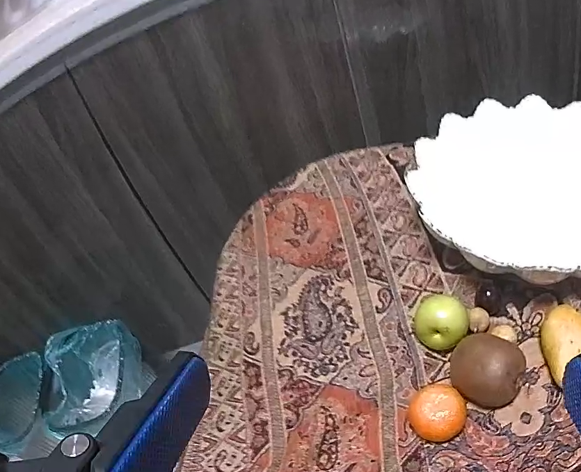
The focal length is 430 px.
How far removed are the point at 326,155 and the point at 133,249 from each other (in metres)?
0.393

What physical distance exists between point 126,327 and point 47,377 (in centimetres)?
24.0

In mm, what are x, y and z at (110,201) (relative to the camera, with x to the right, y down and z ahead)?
(-313, -56, 693)

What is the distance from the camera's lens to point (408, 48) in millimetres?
597

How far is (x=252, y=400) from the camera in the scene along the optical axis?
37.8 cm

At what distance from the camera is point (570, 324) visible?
28.8 centimetres

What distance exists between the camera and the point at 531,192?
44.0 cm

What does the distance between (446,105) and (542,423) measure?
55.1 centimetres

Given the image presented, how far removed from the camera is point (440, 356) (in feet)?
1.139

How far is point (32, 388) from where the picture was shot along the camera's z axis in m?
0.792

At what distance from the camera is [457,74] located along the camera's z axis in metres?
0.632

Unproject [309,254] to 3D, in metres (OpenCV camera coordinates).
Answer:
(0.021, 0.021, 0.488)

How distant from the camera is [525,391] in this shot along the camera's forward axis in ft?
0.969

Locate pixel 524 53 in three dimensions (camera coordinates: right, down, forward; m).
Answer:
(0.393, -0.325, 0.615)

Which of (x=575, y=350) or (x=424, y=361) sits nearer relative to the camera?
(x=575, y=350)

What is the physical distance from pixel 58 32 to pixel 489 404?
67.0 centimetres

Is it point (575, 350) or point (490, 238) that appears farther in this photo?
point (490, 238)

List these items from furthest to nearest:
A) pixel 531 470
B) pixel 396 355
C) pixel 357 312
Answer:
pixel 357 312
pixel 396 355
pixel 531 470

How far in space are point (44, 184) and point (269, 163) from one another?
1.306 ft

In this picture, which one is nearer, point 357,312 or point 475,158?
point 357,312

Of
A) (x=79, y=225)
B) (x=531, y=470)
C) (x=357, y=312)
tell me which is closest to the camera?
(x=531, y=470)

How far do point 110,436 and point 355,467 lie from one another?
0.277 m

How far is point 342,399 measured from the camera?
349 millimetres
